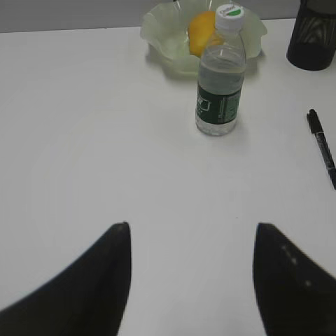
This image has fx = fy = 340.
My fingers vs the bottle at (x=219, y=77): how far apart, left to right? Roughly is fine.
4 cm to the right
How far should the end effector advance along its axis to be level with the bottle at (x=219, y=77)? Roughly is fine.
32 cm
